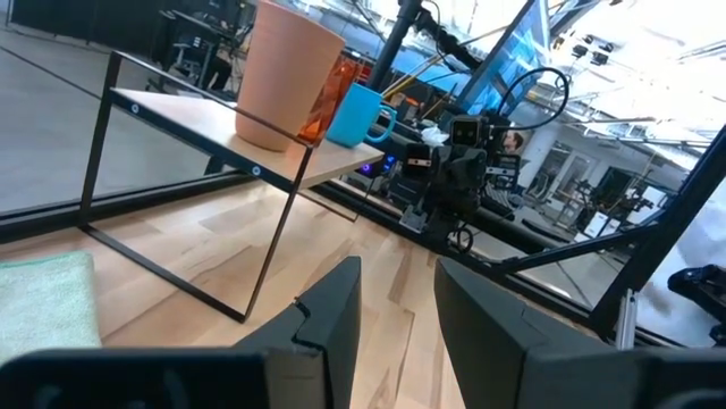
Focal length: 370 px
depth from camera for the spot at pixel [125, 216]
0.44m
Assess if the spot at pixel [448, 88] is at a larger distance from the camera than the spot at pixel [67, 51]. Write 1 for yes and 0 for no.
0
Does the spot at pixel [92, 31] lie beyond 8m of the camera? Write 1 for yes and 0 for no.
0
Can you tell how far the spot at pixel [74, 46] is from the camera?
3.42m
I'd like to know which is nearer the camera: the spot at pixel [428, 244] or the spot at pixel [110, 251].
The spot at pixel [110, 251]
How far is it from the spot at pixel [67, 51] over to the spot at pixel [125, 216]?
3.93m
